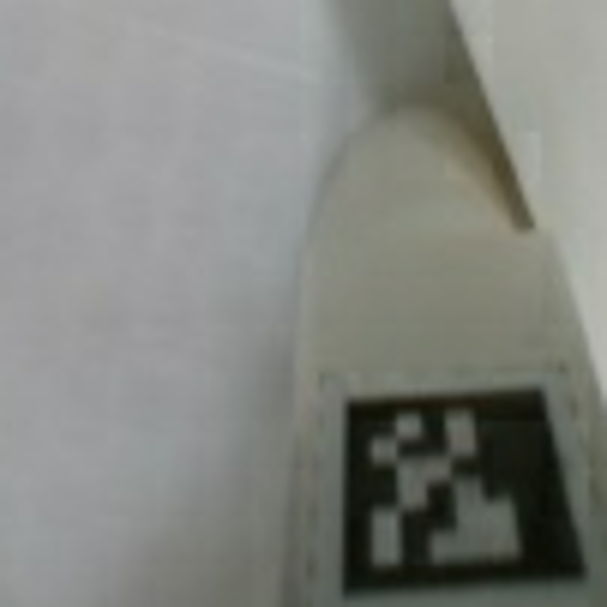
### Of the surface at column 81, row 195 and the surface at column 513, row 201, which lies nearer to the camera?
surface at column 513, row 201

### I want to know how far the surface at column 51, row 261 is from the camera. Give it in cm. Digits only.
15.0

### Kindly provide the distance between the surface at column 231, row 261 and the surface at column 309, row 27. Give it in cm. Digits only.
2.4

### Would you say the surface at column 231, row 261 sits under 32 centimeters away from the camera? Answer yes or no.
Yes.

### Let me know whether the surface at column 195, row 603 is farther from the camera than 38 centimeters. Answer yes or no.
No.

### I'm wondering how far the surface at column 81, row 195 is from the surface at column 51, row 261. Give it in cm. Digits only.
0.8

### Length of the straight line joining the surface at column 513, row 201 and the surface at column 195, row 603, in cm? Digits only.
6.9

